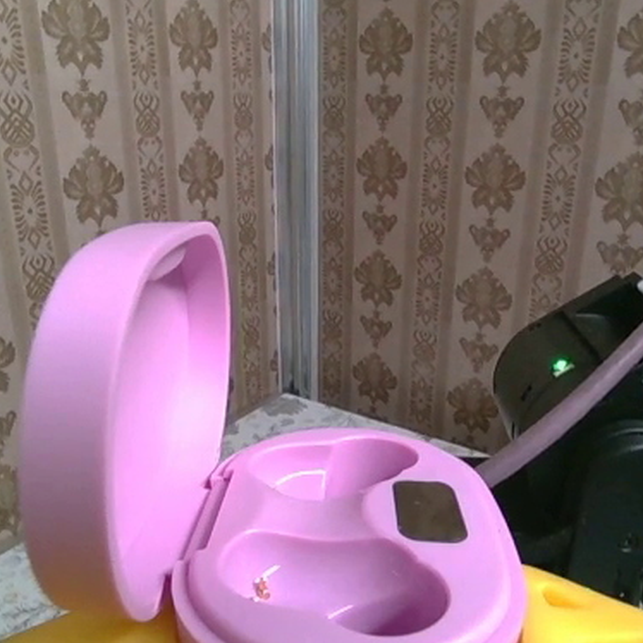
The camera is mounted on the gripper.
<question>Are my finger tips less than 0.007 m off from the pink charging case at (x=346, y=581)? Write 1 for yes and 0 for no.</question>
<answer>0</answer>
